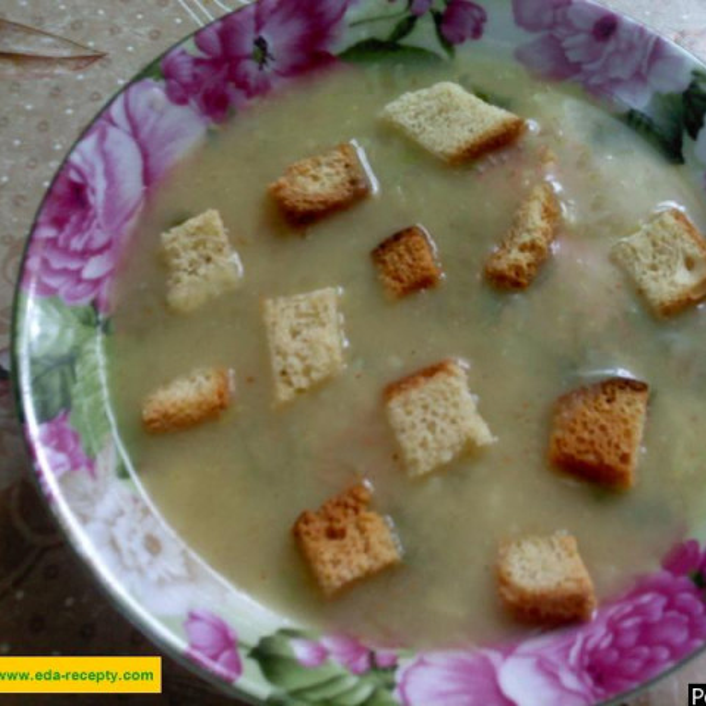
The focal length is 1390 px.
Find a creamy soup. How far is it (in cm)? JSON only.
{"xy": [416, 331], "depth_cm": 32.6}
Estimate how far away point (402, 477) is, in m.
0.31
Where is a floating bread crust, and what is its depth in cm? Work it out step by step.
Location: (452, 122)
Edge pixels: (384, 109), (519, 134)
Size in pixels = sqrt((519 - 384)^2 + (134 - 109)^2) = 137 px
True size ≈ 3.5 cm
Depth = focal length * true size / size in pixels = 1390 * 3.5 / 137 = 35.5 cm
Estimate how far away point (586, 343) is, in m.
0.33
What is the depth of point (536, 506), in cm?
30.9
